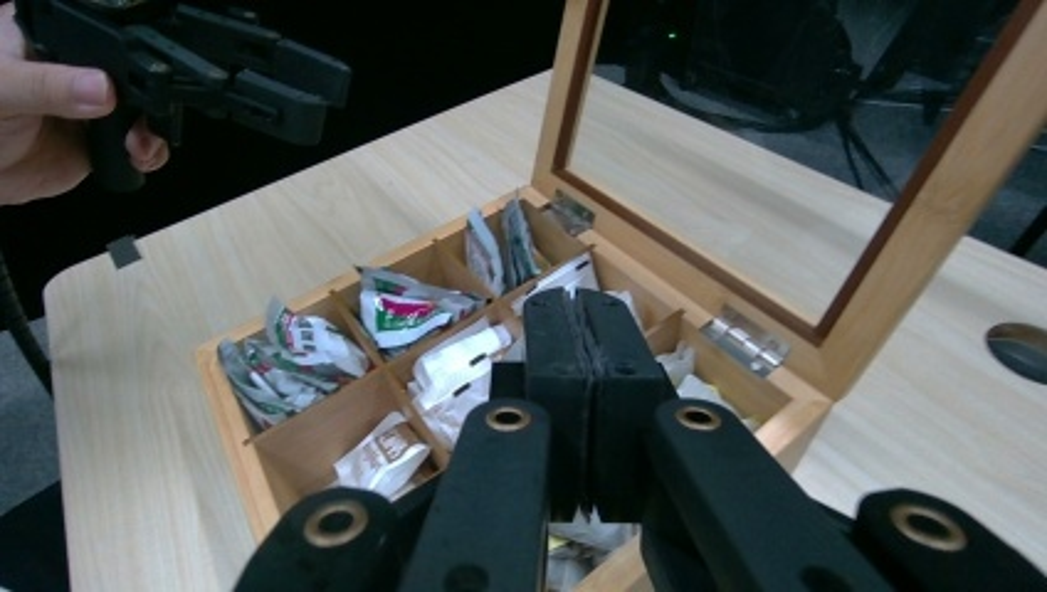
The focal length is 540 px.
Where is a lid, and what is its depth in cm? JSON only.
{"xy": [798, 252], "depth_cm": 24.4}
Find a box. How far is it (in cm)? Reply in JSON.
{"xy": [640, 181], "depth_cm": 30.8}
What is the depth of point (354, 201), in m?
0.508
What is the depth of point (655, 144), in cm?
29.9
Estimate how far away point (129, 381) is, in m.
0.376
